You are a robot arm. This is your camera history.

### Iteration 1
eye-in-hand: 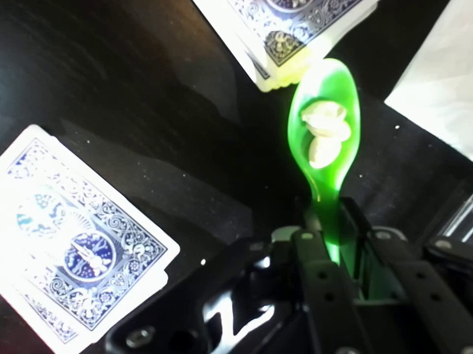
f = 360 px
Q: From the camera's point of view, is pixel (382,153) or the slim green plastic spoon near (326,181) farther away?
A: Pixel (382,153).
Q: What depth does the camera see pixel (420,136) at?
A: 171 mm.
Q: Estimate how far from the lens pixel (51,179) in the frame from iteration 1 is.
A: 175 mm.

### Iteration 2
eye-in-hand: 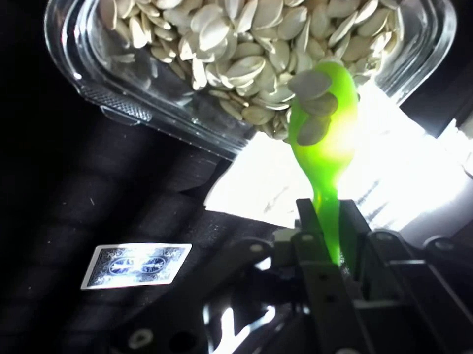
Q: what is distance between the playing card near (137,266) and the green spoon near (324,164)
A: 276 mm.
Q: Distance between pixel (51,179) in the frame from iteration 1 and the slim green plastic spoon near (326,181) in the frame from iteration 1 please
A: 126 mm.
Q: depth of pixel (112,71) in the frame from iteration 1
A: 170 mm.

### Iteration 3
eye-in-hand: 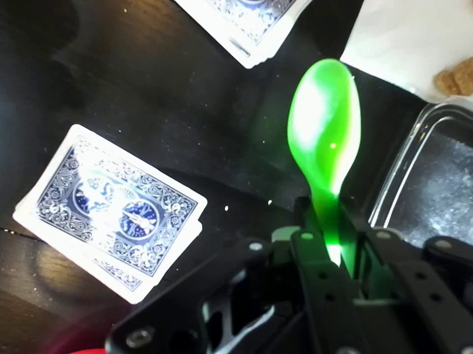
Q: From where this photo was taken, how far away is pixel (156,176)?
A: 223 mm.
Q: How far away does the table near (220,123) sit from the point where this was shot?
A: 223 mm.
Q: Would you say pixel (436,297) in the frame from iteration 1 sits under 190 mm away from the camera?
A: Yep.
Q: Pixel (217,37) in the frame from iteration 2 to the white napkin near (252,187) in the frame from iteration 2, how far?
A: 162 mm.
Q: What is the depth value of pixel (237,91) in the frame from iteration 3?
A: 222 mm.
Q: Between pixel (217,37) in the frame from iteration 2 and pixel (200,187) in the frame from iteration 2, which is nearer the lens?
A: Pixel (217,37) in the frame from iteration 2.
